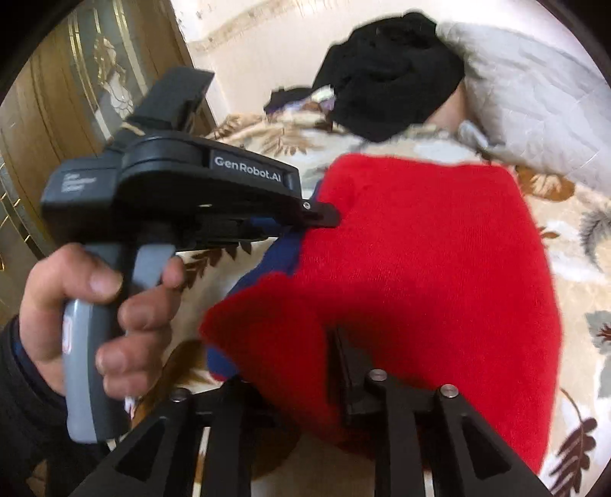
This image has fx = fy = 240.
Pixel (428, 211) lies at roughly 15.2 centimeters from the camera.
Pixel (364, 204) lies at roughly 16.3 centimeters from the camera.
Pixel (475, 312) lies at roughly 10.2 centimeters from the camera.
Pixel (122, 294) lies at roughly 8.1 centimeters from the camera.
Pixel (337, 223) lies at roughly 15.6 centimeters from the camera.
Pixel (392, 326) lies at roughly 11.3 centimeters from the camera.
